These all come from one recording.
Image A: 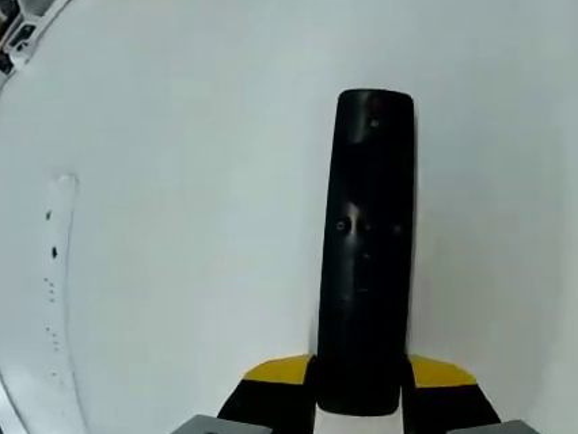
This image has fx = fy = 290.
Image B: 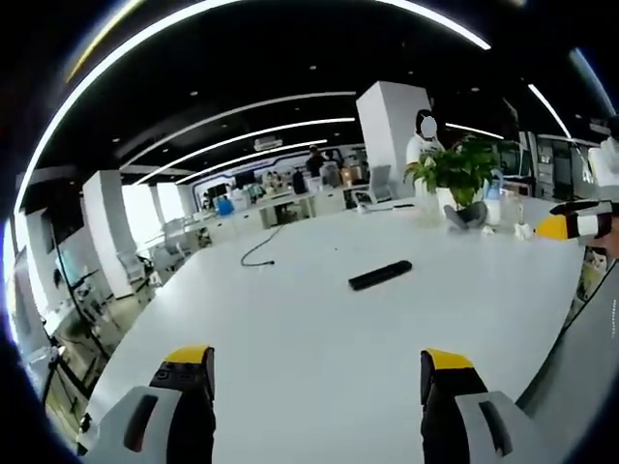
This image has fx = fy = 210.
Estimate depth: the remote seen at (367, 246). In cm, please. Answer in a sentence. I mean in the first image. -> The remote seen at (367, 246) appears at a camera distance of 11 centimeters.
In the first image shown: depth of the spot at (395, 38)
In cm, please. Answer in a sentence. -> The spot at (395, 38) has a depth from the camera of 14 centimeters.
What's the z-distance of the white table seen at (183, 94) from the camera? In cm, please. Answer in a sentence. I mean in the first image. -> Relative to the camera, the white table seen at (183, 94) sits at a depth of 16 centimeters.
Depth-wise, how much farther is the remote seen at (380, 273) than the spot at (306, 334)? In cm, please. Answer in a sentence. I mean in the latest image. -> The additional distance from the camera to the remote seen at (380, 273), beyond the spot at (306, 334), is 11 centimeters.
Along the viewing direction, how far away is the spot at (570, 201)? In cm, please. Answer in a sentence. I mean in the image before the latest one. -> The camera sees the spot at (570, 201) at a depth of 10 centimeters.
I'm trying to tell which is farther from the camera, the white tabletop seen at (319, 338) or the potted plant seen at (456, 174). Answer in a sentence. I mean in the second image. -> Between the white tabletop seen at (319, 338) and the potted plant seen at (456, 174), the object deeper in the scene is the potted plant.
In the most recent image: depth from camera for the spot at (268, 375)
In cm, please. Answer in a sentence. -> Looking through the camera, the spot at (268, 375) is about 24 centimeters away.
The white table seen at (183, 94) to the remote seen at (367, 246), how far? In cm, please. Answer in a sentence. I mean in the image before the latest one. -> distance from the white table seen at (183, 94) to the remote seen at (367, 246) is roughly 15 centimeters
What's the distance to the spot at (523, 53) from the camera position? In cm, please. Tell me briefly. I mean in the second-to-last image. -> The scene depth at the spot at (523, 53) is 12 centimeters.
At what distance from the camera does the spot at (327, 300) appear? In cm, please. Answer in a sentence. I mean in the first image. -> From where the picture was taken, the spot at (327, 300) is about 11 centimeters away.
